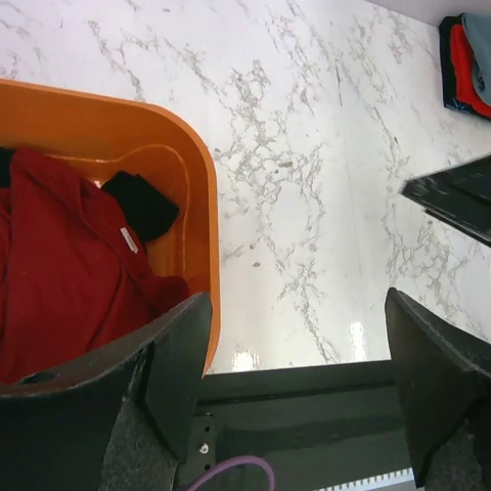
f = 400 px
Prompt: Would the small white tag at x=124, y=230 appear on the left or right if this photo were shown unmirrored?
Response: Left.

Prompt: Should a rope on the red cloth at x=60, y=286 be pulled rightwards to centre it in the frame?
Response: Yes.

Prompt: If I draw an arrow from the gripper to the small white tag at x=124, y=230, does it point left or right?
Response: Left.

